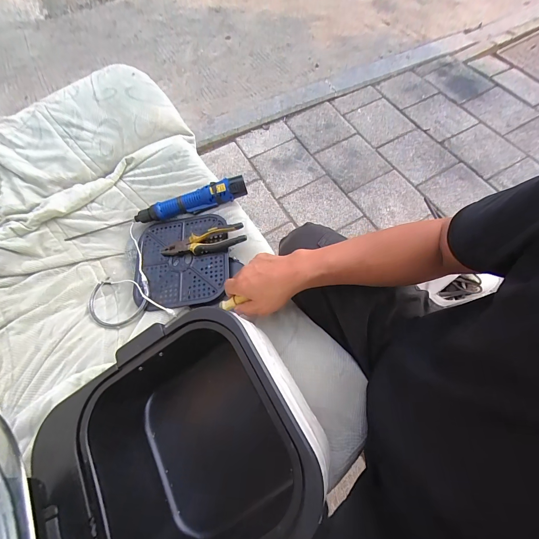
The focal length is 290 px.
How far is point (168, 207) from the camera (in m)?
0.646
